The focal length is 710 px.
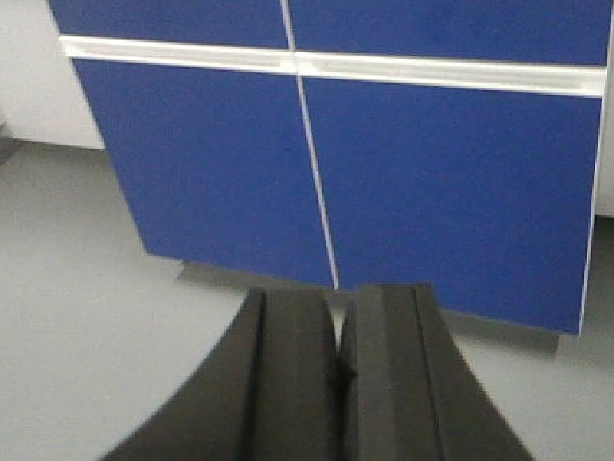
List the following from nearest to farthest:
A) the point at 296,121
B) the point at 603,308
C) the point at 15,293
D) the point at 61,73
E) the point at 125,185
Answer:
the point at 296,121 → the point at 603,308 → the point at 125,185 → the point at 15,293 → the point at 61,73

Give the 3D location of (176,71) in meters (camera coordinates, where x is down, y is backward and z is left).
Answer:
(-0.235, -1.031, 0.193)

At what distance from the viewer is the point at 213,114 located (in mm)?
1060

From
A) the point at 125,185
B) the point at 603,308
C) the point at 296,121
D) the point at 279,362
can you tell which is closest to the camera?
the point at 279,362

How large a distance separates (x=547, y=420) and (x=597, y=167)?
0.399m

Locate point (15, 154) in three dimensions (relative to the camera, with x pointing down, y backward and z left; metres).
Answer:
(-0.201, -1.872, 0.759)

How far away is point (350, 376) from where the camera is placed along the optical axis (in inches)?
3.74

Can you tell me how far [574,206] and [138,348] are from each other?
78.2cm

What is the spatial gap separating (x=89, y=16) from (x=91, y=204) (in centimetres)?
69.5

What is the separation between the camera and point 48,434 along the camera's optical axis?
119.3 cm

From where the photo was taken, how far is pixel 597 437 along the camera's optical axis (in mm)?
1031

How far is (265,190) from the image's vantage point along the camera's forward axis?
1.131 meters

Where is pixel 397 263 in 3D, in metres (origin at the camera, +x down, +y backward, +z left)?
(0.053, -1.135, -0.146)

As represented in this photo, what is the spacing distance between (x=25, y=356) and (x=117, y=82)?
1.813 feet

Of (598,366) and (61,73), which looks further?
(61,73)

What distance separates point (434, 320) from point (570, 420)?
105.2cm

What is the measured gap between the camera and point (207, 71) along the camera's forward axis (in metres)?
1.008

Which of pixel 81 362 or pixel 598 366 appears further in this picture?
pixel 81 362

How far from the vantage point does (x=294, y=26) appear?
0.902 m

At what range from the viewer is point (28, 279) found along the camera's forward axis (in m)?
1.487

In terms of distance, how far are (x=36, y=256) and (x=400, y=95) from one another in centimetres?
96.3

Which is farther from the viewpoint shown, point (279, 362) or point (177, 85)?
point (177, 85)

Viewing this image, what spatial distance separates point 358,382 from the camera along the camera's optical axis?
92mm
